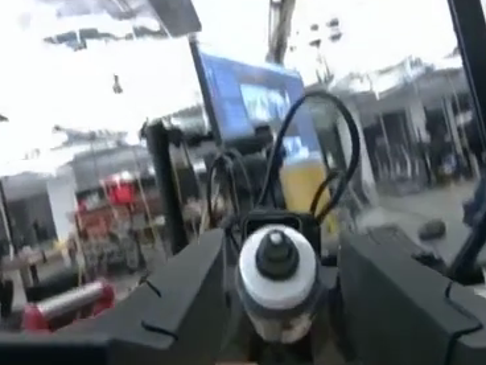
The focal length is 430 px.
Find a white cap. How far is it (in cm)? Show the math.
Pixel: (276, 290)
Edges: (239, 267), (317, 267)
Span in the image = 317 - 239 = 78 px
True span: about 2.9 cm
Depth = focal length * true span / span in the image = 430 * 2.9 / 78 = 16.0 cm
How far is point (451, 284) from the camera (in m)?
0.074
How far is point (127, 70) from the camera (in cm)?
451.9
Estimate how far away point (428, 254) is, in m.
0.935
